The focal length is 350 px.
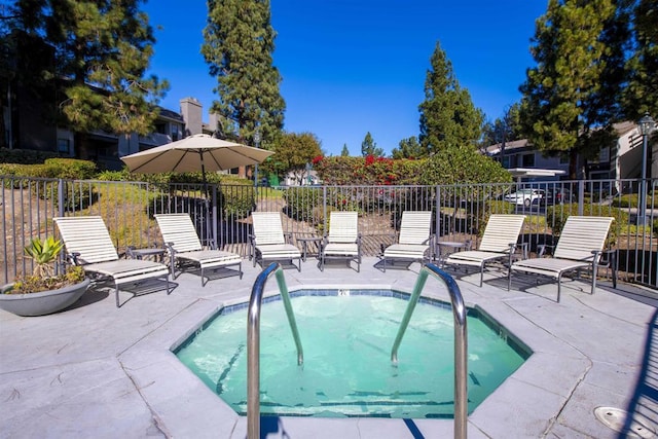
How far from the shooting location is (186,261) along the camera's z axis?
24.2 ft

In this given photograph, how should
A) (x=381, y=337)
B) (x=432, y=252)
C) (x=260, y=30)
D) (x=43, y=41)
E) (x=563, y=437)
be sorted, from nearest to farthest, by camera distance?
(x=563, y=437)
(x=381, y=337)
(x=432, y=252)
(x=43, y=41)
(x=260, y=30)

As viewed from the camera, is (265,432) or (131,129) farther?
(131,129)

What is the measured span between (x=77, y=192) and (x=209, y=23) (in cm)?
1789

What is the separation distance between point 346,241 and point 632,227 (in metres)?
9.72

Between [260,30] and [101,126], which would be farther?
[260,30]

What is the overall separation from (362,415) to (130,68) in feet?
63.1

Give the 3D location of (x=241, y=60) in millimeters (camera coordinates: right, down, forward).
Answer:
(-5859, -10621, 23547)

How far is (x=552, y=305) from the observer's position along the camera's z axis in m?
4.72

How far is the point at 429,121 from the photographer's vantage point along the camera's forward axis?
30.5 m

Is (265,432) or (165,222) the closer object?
(265,432)

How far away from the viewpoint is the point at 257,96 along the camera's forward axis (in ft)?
79.1

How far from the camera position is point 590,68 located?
1716 cm

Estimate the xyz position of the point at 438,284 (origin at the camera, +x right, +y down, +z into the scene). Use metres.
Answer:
(1.85, 1.09, 5.97)

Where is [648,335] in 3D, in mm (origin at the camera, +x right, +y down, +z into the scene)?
(3267, 1189, 3615)

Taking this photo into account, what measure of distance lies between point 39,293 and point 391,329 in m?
4.20

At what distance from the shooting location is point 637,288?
557cm

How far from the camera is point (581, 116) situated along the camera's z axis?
18.5m

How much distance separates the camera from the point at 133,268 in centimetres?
493

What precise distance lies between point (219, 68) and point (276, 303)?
2311 cm

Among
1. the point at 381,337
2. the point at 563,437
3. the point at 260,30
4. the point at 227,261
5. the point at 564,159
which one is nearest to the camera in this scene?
the point at 563,437

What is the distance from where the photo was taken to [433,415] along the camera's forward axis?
2734 millimetres

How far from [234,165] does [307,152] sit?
17.6m
